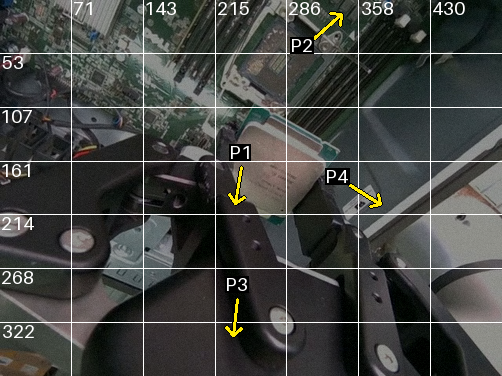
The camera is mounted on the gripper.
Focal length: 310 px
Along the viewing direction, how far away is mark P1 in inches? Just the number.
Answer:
3.6
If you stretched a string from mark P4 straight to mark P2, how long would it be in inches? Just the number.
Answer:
6.5
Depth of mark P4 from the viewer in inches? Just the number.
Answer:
8.5
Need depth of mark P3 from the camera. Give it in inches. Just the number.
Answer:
2.5
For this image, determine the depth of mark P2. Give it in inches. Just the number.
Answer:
10.2
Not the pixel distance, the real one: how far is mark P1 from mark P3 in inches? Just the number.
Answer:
1.5
